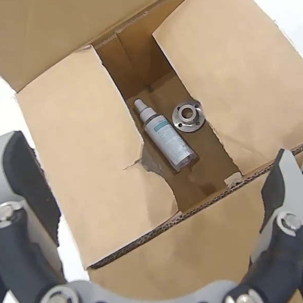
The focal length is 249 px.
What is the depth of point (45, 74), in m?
0.308
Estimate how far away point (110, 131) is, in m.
0.273
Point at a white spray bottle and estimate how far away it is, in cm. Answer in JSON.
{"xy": [164, 135], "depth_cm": 37.1}
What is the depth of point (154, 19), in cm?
31.8
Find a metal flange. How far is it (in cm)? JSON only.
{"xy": [188, 114], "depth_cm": 39.9}
